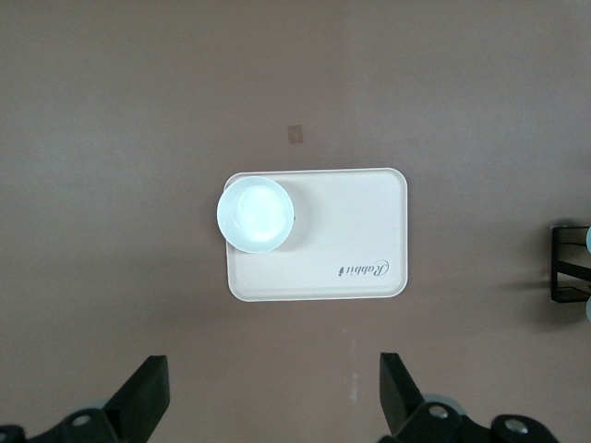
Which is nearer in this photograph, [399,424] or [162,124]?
[399,424]

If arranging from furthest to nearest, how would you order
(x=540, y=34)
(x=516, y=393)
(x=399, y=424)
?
(x=516, y=393), (x=540, y=34), (x=399, y=424)

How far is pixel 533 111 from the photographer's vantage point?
587 mm

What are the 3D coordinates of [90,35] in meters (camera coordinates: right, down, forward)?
(-0.340, -0.312, 0.582)

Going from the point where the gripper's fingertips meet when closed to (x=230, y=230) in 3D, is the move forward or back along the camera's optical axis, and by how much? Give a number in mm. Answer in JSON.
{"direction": "forward", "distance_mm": 403}

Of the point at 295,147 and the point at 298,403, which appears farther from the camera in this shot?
the point at 298,403

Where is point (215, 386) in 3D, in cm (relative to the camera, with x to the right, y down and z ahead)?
(-14.8, 28.8, 63.7)

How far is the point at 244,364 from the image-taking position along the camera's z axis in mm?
633

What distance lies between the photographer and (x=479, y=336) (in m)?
0.625

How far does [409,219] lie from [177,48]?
1.566ft

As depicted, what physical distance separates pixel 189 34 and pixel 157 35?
0.175ft

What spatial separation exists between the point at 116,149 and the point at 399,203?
1.589 feet

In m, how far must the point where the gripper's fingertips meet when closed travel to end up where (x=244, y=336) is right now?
0.490

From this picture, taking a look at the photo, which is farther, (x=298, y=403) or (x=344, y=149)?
(x=298, y=403)

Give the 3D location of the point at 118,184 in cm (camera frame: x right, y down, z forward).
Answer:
(-30.5, -7.0, 60.5)

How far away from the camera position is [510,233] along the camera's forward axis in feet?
1.994

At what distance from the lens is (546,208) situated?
60.3cm

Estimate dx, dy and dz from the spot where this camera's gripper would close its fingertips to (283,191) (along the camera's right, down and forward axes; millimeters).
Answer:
(-14, -115, 393)

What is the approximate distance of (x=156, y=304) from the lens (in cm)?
62.4

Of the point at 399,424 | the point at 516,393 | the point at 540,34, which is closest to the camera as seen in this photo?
the point at 399,424

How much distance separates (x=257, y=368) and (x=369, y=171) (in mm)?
397

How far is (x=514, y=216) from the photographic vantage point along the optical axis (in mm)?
605

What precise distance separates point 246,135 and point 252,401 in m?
0.468

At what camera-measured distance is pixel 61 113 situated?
59.4 centimetres

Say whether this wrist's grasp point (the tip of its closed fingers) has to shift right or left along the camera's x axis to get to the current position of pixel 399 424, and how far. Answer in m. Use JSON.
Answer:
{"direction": "right", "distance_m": 0.044}

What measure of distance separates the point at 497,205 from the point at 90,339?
745 mm

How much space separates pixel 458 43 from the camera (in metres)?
0.578
